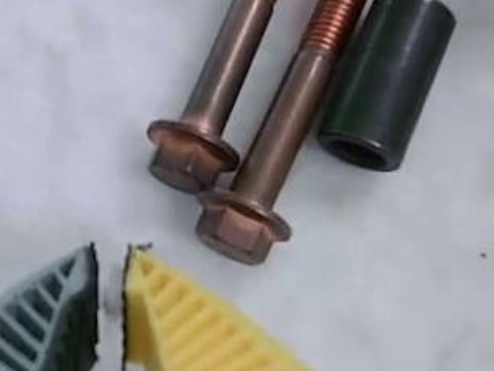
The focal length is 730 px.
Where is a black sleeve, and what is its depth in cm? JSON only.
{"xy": [389, 81], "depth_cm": 14.5}
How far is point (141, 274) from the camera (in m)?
0.125
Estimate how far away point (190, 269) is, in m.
0.157
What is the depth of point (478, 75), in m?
0.159
